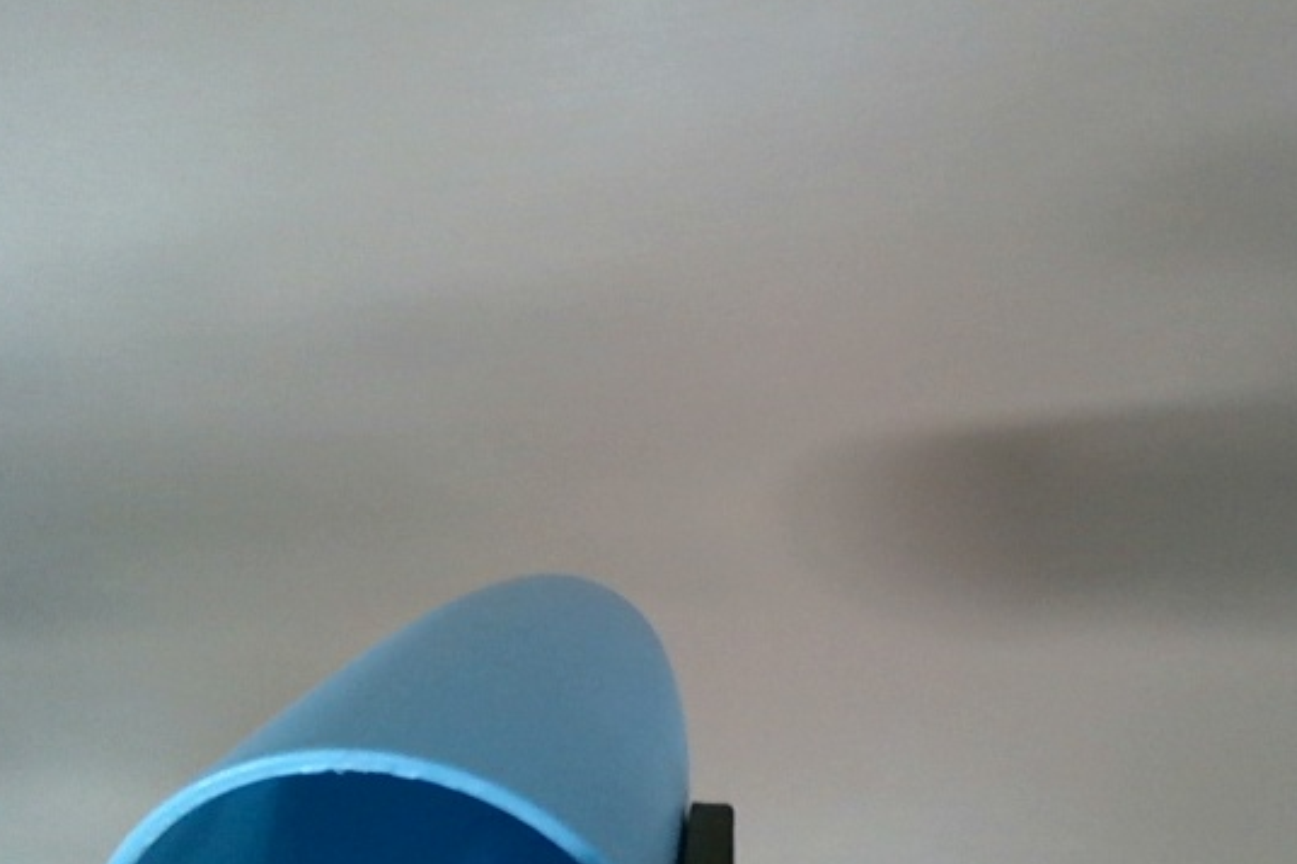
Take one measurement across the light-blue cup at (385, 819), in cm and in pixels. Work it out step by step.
Physical size ≈ 6.4 cm
Endpoints: (163, 805), (677, 838)
Apparent size = √((677 - 163)² + (838 - 805)²) = 515 px
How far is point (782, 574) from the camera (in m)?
0.365
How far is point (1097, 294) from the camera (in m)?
0.284
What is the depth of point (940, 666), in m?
0.361
